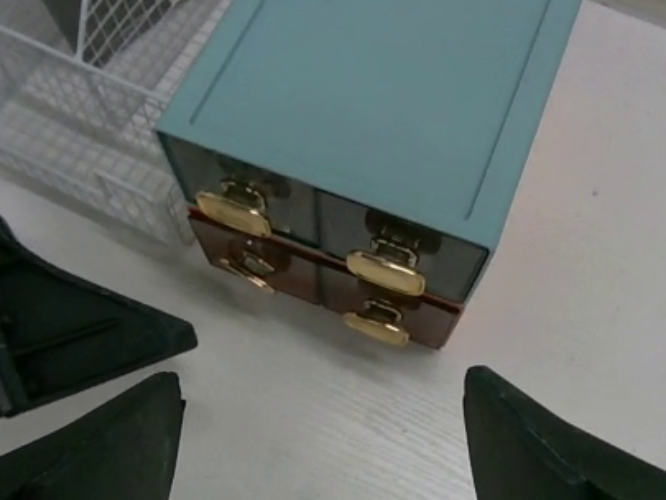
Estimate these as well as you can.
Depth reading at pixel (111, 180)?
It's roughly 16.1 inches from the lens.
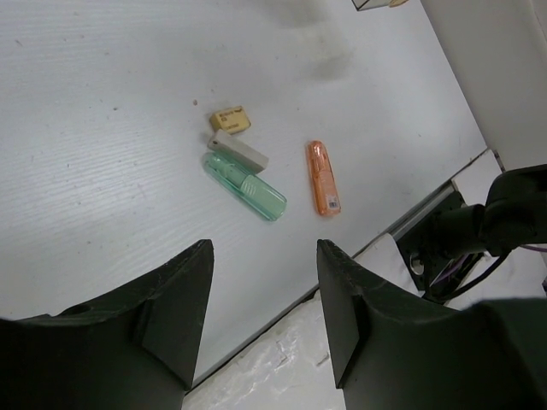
Depth reading at pixel (221, 108)?
It's roughly 12.6 inches from the lens.
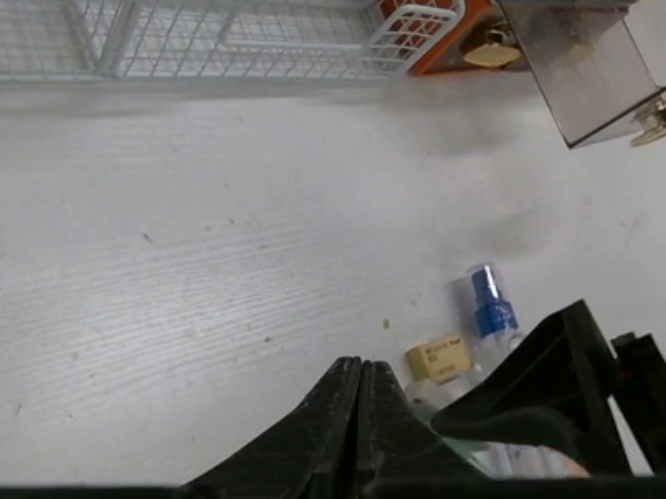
Depth reading at pixel (587, 456)?
It's roughly 8.0 inches from the lens.
